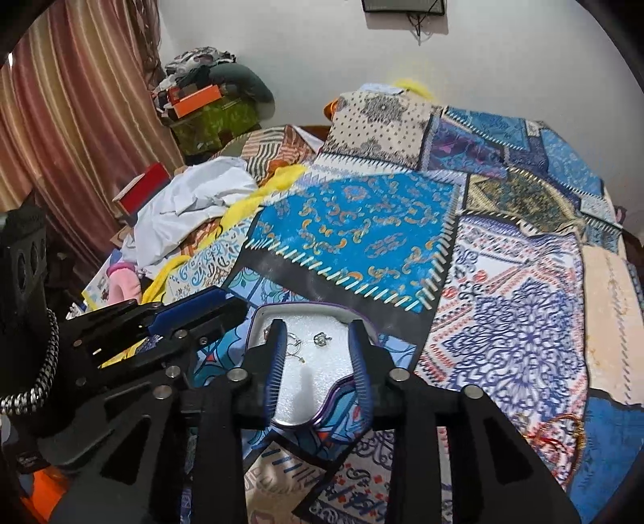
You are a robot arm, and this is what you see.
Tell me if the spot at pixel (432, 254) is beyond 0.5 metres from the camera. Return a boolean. false
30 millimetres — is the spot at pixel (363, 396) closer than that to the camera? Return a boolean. false
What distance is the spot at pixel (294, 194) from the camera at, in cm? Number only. 31.0
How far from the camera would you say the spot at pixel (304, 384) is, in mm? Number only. 159
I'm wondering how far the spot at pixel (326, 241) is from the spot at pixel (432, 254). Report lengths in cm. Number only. 11.0
